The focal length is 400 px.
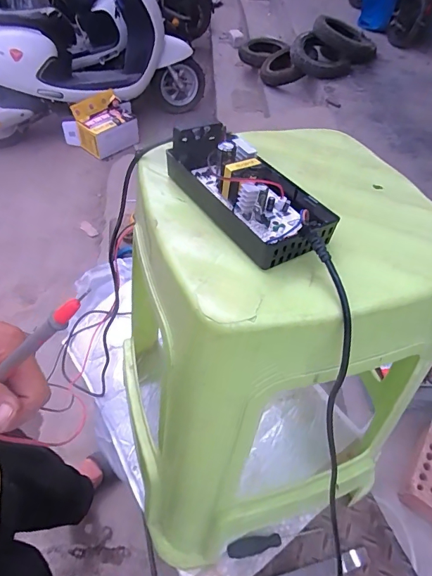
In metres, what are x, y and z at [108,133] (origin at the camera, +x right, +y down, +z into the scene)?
(-0.612, -0.887, 2.205)

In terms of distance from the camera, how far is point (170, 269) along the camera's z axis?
32.6 cm

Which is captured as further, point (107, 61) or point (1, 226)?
point (107, 61)

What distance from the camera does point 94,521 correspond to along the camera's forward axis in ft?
3.996

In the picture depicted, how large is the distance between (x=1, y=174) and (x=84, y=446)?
5.126 feet

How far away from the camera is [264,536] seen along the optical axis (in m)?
0.604

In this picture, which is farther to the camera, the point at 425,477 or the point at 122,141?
the point at 122,141

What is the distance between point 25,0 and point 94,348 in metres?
2.181

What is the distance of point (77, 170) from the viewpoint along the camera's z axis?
2.182 m

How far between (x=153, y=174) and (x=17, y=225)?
5.940 feet

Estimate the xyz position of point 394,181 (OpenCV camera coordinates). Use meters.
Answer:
(0.197, -0.120, 0.433)

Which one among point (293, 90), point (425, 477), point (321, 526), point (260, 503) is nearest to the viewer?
point (260, 503)

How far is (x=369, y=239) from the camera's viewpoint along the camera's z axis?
0.364 metres

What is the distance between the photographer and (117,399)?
0.765m

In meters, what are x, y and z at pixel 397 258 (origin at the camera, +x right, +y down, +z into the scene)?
(0.160, -0.028, 0.350)

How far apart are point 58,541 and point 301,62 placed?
8.086 feet

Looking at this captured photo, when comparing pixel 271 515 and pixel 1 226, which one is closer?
pixel 271 515

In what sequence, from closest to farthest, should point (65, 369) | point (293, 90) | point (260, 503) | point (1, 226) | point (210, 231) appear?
1. point (210, 231)
2. point (260, 503)
3. point (65, 369)
4. point (1, 226)
5. point (293, 90)

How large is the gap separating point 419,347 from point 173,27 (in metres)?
2.732

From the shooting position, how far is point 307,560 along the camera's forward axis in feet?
1.966

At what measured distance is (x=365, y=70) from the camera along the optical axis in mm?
2244

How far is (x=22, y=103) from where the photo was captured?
209.2cm

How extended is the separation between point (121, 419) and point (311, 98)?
225.1 cm
